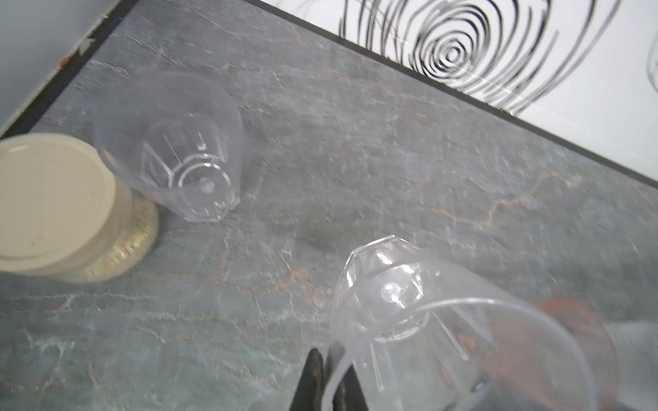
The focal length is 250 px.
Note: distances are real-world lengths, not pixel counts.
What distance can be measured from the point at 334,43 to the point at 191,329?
1.152ft

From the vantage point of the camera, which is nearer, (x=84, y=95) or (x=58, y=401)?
(x=58, y=401)

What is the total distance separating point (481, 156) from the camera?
33.5 centimetres

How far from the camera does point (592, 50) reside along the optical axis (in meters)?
0.319

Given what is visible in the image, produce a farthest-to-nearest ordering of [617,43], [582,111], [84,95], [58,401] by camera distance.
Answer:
[582,111] > [617,43] > [84,95] > [58,401]

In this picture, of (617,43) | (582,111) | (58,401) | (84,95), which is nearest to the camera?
(58,401)

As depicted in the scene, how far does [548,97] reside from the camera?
376mm

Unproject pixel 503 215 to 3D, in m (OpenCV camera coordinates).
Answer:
(0.217, 0.012, 0.311)

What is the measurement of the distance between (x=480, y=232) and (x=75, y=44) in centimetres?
53.0

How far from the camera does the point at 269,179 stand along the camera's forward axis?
26.0cm

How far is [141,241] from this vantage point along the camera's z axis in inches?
7.56

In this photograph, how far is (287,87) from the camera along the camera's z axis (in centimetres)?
30.4

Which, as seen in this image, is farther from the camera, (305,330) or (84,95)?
(84,95)

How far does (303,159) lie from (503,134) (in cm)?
29.1

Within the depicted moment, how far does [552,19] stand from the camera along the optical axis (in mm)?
307

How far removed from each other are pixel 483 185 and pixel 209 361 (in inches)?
13.66

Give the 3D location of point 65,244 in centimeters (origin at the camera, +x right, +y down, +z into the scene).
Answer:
(-15.0, 2.1, 14.2)

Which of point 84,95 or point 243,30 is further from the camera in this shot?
point 243,30

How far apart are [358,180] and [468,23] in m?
0.249

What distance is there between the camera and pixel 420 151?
316 millimetres

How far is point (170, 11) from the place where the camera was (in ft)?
0.993

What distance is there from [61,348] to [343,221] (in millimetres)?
242

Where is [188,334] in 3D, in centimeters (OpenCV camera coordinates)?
(-11.4, 9.8, 20.1)
